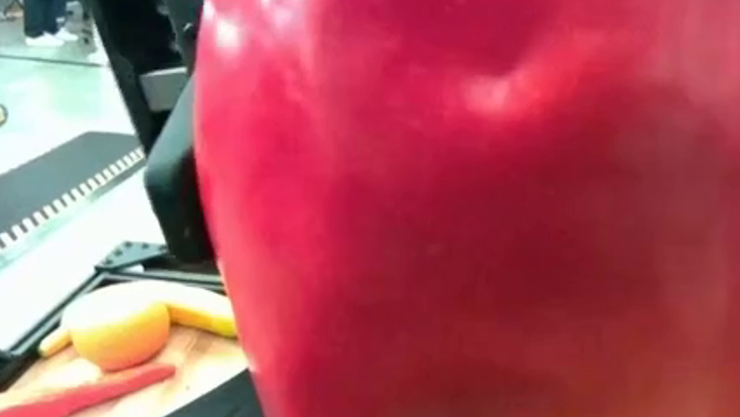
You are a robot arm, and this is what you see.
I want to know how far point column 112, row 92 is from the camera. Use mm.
About 4096 mm.

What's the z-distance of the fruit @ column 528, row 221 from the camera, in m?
Roughly 0.045 m from the viewpoint.

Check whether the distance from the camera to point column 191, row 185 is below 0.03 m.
No.

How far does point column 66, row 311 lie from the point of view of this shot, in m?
It's roughly 0.546 m from the lens.

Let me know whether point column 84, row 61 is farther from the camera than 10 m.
No.

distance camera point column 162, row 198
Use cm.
The depth is 6.6 cm.

